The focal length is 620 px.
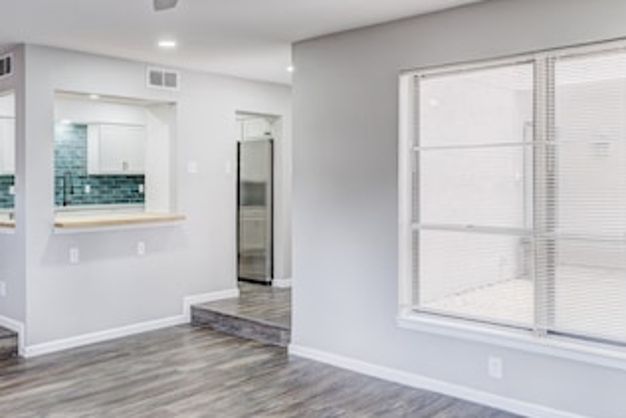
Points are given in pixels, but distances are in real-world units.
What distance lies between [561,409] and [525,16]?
2316 millimetres

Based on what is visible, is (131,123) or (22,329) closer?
(22,329)

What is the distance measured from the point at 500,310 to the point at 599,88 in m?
1.47

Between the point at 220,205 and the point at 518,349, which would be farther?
the point at 220,205

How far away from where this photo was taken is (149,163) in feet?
20.5

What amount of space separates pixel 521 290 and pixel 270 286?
3.80 meters

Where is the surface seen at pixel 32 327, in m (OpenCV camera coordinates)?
(-2.31, 0.99, 4.82)

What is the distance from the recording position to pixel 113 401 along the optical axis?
394 centimetres

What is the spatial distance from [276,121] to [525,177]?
3.85m

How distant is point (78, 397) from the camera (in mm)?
3978

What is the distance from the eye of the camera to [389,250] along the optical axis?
14.9ft

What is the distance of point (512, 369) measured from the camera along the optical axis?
4101mm

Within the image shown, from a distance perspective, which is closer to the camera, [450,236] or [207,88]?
[450,236]

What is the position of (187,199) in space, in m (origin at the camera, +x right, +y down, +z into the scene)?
(-1.28, -0.10, 6.08)

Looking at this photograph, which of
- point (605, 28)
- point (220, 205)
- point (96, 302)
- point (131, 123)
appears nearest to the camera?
point (605, 28)

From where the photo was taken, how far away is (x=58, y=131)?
7276 millimetres

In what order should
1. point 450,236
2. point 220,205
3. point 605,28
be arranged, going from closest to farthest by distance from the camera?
point 605,28, point 450,236, point 220,205

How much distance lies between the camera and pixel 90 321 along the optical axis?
5.26 meters

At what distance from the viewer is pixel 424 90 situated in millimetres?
4495

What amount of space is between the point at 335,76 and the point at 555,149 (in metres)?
1.63

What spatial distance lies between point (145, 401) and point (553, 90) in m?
3.18

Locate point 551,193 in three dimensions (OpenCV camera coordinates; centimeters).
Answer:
(138, -10, 397)

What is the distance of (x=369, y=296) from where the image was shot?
469cm
